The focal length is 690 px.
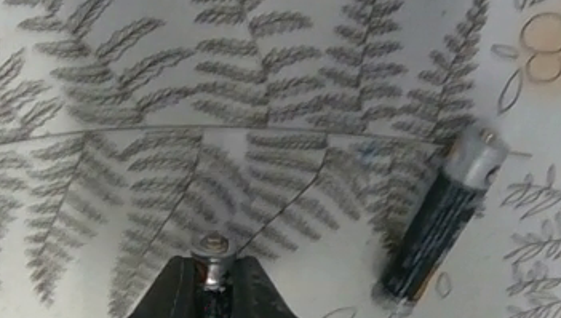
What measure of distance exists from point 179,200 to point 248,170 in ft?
0.05

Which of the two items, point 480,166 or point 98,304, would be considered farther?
point 98,304

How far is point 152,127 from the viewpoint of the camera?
0.14 m

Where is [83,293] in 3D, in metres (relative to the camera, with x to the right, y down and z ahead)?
(-0.046, 0.031, 0.157)

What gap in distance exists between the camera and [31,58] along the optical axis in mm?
133

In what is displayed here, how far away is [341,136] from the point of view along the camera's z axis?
0.464ft

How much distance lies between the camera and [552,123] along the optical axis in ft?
0.46

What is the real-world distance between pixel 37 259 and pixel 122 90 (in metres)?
0.05

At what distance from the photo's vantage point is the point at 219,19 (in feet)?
0.43

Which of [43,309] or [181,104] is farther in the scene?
[43,309]

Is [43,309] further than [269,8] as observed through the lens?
Yes

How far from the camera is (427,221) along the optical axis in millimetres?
140

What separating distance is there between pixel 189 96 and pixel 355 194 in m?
0.04

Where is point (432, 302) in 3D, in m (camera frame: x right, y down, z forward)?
(0.034, 0.033, 0.158)

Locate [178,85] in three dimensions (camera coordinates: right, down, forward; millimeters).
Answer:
(-21, -14, 136)

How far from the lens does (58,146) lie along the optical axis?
0.14 m

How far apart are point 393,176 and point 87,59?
66mm

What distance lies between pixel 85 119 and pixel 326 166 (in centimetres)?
5.0

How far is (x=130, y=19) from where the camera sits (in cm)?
13.1

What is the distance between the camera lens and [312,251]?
0.15m

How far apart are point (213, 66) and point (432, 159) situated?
48mm
